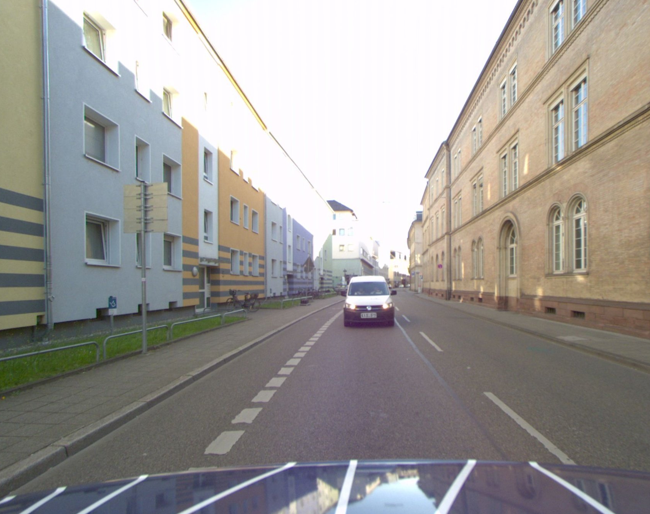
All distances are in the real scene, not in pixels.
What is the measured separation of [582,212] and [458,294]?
16.7 metres

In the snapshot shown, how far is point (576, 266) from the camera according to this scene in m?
11.8

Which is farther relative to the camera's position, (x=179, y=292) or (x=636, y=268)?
(x=179, y=292)

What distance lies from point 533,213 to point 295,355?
12.5m

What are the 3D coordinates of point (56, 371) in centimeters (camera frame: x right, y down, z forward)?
(-443, 193, 609)

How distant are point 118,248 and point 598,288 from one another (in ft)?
47.6

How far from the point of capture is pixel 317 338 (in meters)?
10.4

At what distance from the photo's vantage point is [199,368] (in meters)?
6.83

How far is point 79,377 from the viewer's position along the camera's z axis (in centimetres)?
588

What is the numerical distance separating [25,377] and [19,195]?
168 inches

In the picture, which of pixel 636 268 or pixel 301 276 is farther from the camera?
pixel 301 276

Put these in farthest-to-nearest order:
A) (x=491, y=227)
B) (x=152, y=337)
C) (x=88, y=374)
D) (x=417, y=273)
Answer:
(x=417, y=273) → (x=491, y=227) → (x=152, y=337) → (x=88, y=374)

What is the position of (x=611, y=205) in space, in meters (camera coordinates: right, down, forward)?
(8.45, -1.52, 9.74)

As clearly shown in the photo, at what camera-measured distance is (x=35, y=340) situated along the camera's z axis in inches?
325

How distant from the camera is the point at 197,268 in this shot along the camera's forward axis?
15.2 meters

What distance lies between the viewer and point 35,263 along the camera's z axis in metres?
8.22

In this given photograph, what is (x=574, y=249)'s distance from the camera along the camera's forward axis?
46.9 feet

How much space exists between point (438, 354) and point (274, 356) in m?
3.79

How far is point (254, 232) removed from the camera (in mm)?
22502

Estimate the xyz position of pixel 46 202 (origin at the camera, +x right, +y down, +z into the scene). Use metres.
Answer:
(-6.18, -1.18, 8.53)

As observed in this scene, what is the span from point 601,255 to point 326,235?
39400 millimetres

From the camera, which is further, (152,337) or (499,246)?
(499,246)

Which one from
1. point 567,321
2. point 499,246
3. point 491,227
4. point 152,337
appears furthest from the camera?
point 491,227
